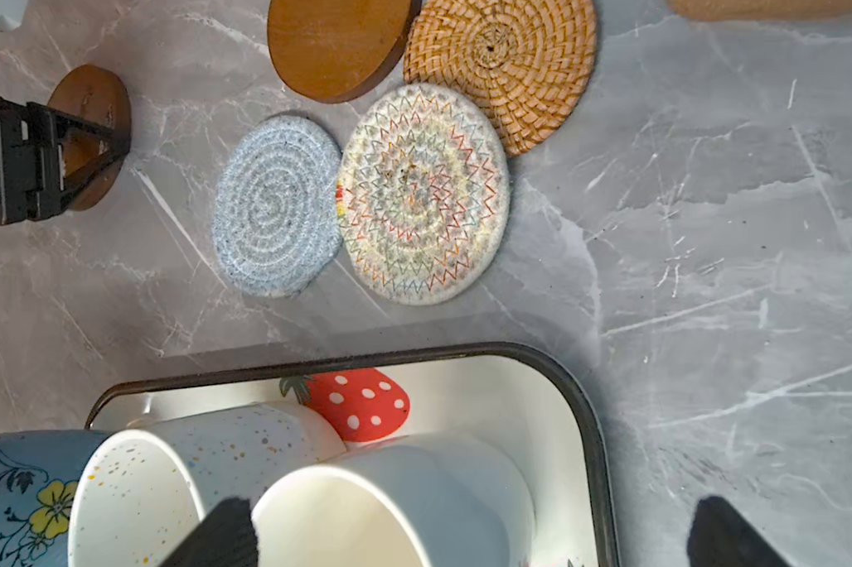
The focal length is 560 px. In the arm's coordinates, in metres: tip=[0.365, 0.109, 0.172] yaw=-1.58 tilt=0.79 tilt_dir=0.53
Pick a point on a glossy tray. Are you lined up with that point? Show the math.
Glossy tray: at (602, 476)
Where the gripper would land if lowered straight down: (650, 403)
Error right in the picture ≈ -0.017 m
Error up in the picture ≈ -0.024 m
Picture right, in the arm's axes = (cos(yaw), sin(yaw)) = (cos(-1.58), sin(-1.58)) = (-0.009, -1.000)
Picture up, in the arm's axes = (-sin(yaw), cos(yaw)) = (1.000, -0.009)
Move = error right · picture right + error up · picture up = -0.017 · (-0.009, -1.000) + (-0.024) · (1.000, -0.009) = (-0.024, 0.017) m
Goal = tip + move = (0.365, 0.109) + (-0.024, 0.017) = (0.341, 0.126) m
Length of the move = √((-0.024)² + 0.017²) = 0.029 m
Lined up (within 0.02 m)? 0.029 ≥ 0.02, so no
